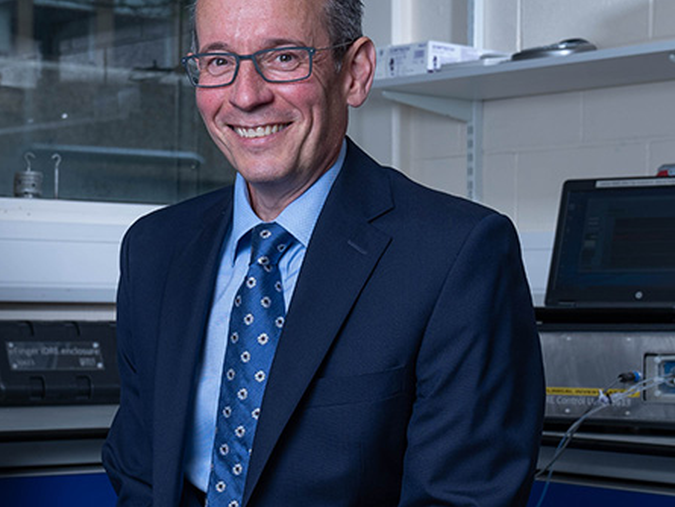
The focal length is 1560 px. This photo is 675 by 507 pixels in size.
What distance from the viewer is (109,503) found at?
9.40 feet

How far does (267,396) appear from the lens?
1.52 meters

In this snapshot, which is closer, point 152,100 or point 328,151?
point 328,151

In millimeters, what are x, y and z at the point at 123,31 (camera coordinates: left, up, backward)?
(538, 559, -3935)

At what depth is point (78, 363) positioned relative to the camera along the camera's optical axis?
3301mm

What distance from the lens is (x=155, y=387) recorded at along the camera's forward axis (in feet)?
5.34

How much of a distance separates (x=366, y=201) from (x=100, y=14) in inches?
96.3

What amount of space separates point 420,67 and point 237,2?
6.77 feet

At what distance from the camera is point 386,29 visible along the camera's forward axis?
4.02 meters

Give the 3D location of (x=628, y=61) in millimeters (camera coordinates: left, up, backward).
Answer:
(-607, 400, -3250)

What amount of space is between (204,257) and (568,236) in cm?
151

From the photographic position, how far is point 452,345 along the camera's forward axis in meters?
1.49

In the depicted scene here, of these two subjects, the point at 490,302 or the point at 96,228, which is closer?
the point at 490,302

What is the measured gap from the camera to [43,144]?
3.77 metres

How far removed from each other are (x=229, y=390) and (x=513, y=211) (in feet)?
7.33

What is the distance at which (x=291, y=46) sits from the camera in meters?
1.54

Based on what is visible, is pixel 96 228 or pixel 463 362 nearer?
pixel 463 362

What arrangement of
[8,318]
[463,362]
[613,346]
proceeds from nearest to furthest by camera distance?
[463,362]
[613,346]
[8,318]

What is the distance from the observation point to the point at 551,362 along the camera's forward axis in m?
2.90

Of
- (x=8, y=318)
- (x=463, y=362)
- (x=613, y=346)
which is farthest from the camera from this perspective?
(x=8, y=318)

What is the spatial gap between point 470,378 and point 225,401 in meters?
0.26

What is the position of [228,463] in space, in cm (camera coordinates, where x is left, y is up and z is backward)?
(11, -21, -155)

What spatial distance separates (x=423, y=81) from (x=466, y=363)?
2170mm
